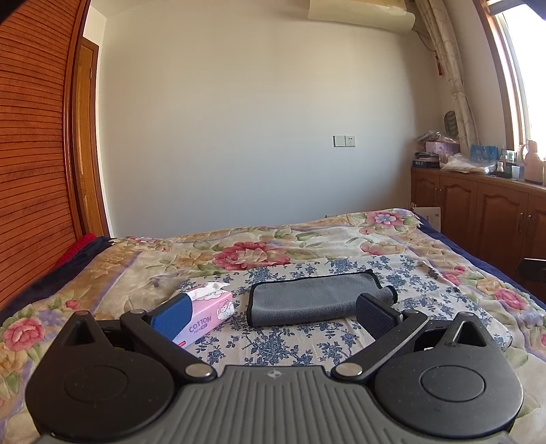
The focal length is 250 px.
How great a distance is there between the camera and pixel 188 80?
1.517m

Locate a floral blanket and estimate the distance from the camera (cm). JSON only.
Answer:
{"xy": [260, 253], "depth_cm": 88.1}

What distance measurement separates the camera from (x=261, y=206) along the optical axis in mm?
1829

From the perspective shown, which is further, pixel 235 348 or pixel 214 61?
pixel 214 61

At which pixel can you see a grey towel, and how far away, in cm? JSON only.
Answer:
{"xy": [314, 300], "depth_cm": 51.0}

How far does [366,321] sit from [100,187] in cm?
210.4

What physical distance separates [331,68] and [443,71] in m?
0.974

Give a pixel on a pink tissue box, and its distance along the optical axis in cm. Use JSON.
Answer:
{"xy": [208, 316], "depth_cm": 42.5}

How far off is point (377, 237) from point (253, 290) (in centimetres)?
57.9

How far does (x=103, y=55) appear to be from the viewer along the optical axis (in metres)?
1.338

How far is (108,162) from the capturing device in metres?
1.624

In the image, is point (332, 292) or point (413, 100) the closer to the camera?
point (332, 292)

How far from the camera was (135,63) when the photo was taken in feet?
4.641

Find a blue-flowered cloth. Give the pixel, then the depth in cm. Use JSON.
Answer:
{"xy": [273, 338], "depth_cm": 41.0}

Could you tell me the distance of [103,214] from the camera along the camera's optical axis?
1663 mm

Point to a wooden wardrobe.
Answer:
(30, 154)

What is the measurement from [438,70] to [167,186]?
2.464 m

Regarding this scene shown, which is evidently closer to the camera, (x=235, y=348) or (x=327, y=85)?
(x=235, y=348)

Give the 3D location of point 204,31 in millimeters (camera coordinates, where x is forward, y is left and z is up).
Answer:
(1404, 536, 1549)

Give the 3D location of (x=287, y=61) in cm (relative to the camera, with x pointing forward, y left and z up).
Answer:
(153.2, -8.6, 127.5)

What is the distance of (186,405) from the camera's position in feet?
0.150

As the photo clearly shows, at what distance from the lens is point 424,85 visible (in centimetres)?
159.4
